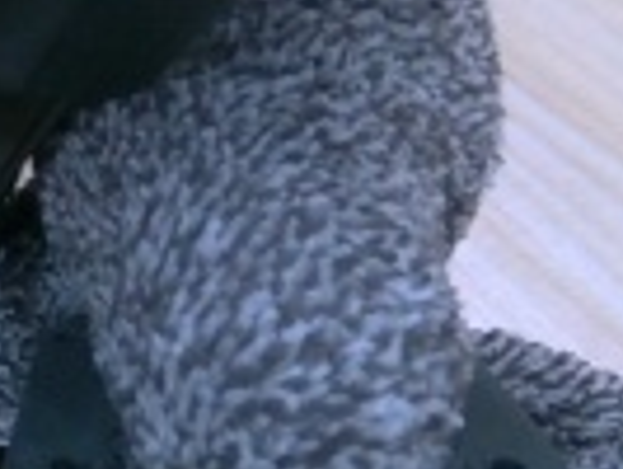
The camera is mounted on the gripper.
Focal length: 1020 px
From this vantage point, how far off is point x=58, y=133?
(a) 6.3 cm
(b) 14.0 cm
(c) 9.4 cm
c
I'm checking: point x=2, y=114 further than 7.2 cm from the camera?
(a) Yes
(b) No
a
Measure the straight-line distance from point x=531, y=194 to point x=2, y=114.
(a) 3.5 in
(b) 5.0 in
b
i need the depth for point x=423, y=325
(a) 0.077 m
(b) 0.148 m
a
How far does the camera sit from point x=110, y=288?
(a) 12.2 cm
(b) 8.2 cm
b
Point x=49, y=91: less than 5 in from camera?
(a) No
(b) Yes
b
